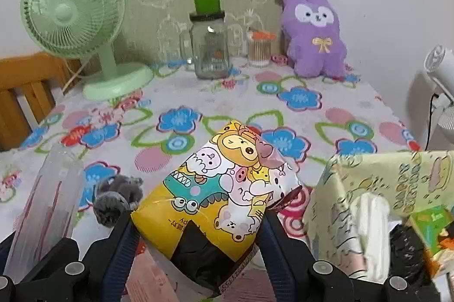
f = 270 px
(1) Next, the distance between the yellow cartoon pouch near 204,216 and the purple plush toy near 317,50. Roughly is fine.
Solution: ~501 mm
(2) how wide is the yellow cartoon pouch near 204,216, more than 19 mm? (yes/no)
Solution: yes
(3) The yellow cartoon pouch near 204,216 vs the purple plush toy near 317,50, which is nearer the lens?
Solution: the yellow cartoon pouch
